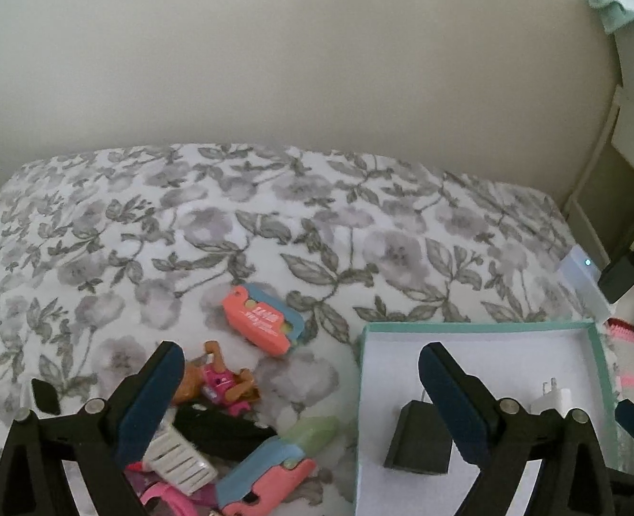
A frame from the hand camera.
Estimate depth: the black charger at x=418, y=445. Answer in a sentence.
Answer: Relative to the camera, the black charger at x=418, y=445 sits at a depth of 6.2 in.
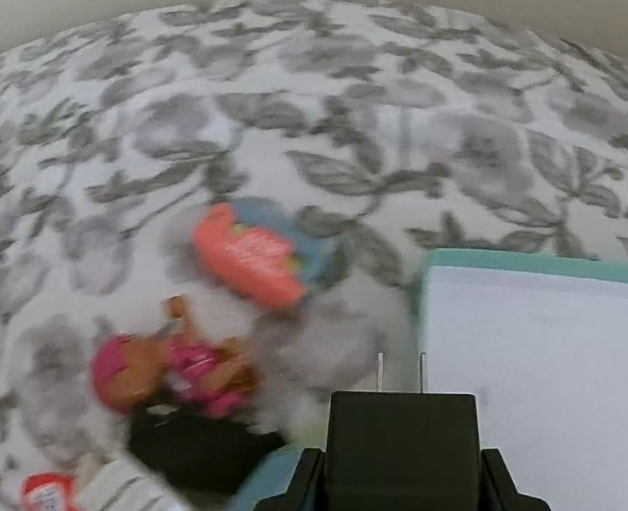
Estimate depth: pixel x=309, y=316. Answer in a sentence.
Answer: Relative to the camera, pixel x=309, y=316 sits at a depth of 8.6 in.
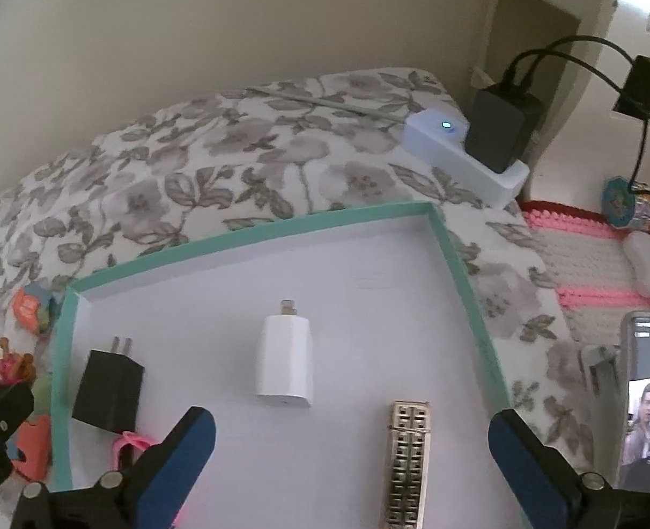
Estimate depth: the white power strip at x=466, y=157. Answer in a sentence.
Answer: Relative to the camera, the white power strip at x=466, y=157 sits at a depth of 9.8 in.
